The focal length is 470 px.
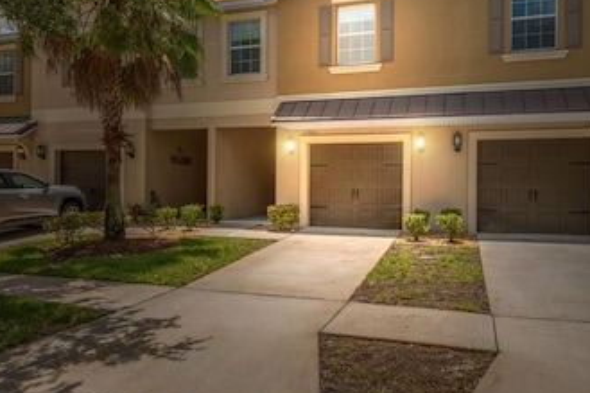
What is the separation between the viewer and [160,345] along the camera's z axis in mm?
5412

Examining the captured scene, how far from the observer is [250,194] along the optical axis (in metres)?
17.5

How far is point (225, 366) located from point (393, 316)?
7.92 feet

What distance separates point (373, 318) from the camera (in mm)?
6136

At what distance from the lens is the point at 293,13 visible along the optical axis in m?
14.1

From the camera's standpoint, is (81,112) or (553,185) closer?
(553,185)

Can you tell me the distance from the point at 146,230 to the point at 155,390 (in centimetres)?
1005

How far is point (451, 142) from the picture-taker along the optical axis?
12.8m

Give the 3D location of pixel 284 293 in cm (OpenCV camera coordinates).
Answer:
(-15, 146, 738)

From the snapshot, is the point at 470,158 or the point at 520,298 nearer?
the point at 520,298

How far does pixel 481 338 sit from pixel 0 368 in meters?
5.07

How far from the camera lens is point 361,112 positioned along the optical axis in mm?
12733

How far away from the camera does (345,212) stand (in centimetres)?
1412

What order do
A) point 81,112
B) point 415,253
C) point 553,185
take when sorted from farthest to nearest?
point 81,112 → point 553,185 → point 415,253

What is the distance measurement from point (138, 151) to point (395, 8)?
9598 millimetres

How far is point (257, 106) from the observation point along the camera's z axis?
48.5 ft

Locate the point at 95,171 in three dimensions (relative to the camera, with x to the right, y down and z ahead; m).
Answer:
(-7.15, -0.99, 17.22)

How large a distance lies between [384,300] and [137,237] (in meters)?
7.39

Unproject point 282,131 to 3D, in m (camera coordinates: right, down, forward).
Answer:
(-0.35, -2.03, 14.30)

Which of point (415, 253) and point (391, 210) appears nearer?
point (415, 253)

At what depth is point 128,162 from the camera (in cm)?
1638

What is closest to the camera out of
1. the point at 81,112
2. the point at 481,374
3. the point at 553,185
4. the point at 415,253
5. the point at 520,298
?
the point at 481,374

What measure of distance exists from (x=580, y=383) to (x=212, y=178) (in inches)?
502
